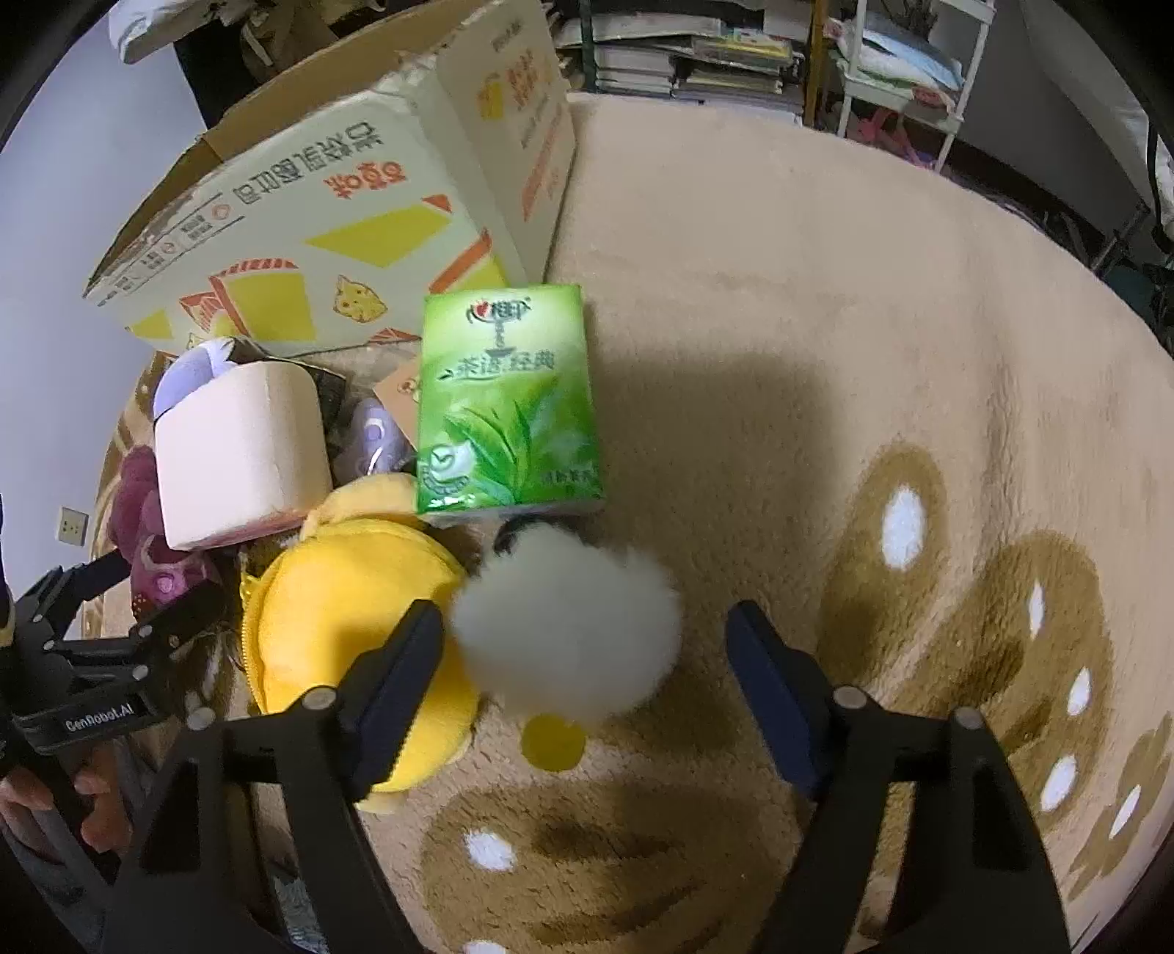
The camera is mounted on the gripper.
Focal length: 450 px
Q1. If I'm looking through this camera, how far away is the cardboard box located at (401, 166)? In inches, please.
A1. Around 4 in.

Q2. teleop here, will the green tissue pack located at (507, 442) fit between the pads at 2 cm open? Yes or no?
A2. No

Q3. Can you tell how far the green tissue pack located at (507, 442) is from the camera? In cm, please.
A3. Around 12 cm.

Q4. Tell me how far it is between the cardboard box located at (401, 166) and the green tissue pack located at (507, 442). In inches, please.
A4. That's roughly 3 in.

